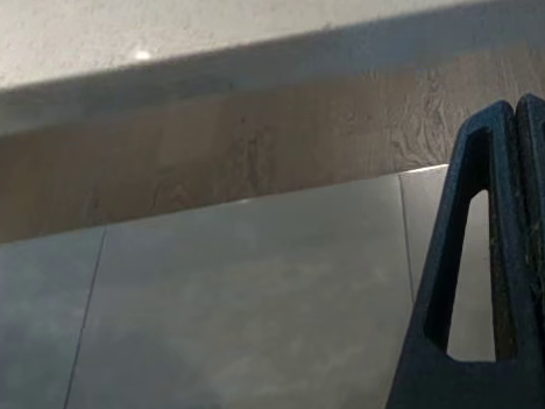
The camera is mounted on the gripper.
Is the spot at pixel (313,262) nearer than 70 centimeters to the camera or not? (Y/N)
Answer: N
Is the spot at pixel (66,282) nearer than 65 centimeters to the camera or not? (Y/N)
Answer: N
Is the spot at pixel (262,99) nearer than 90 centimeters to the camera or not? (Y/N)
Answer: N
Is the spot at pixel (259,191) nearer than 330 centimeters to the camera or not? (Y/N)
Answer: Y
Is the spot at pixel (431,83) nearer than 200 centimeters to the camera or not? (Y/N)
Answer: Y
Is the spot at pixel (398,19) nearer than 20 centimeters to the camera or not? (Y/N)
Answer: N
